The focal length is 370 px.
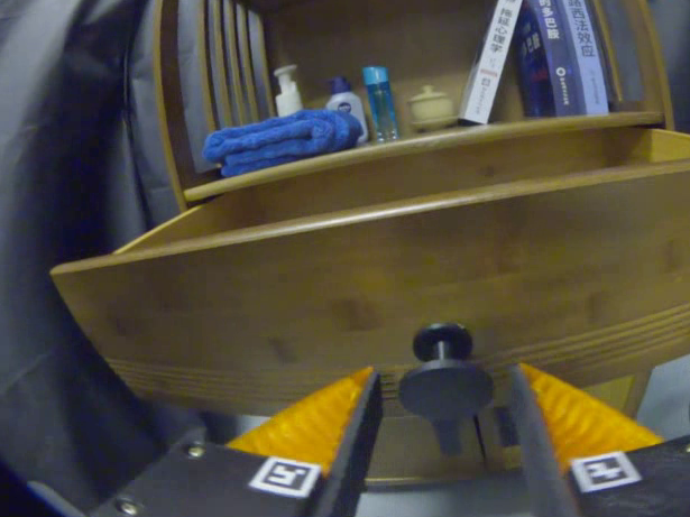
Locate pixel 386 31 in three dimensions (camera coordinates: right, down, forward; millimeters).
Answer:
(46, -487, 569)

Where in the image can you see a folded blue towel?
(278, 139)

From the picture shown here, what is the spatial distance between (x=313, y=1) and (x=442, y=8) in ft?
0.854

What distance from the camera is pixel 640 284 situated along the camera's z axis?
126 mm

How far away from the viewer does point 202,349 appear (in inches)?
7.69

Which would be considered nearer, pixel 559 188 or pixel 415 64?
pixel 559 188

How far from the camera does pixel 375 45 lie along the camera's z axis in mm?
585

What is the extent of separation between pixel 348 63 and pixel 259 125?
33.5 centimetres

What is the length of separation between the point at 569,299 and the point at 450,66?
2.038 ft

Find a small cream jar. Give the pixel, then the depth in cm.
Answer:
(431, 108), 51.3 cm

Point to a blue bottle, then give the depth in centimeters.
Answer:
(380, 103), 54.9 centimeters

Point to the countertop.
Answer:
[507,130]

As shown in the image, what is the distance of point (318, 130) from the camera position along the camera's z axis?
38.1 centimetres

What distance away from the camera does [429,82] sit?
597mm

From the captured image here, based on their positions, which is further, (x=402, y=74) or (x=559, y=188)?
(x=402, y=74)

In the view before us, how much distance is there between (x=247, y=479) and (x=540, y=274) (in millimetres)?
134

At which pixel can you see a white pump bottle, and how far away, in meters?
(287, 90), 0.576 meters

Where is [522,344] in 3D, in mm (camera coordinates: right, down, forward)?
(79, 47, 151)

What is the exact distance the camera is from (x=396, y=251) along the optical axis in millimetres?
143

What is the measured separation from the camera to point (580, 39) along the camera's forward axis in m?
0.317

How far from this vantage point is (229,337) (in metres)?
0.185

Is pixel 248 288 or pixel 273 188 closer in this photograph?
pixel 248 288
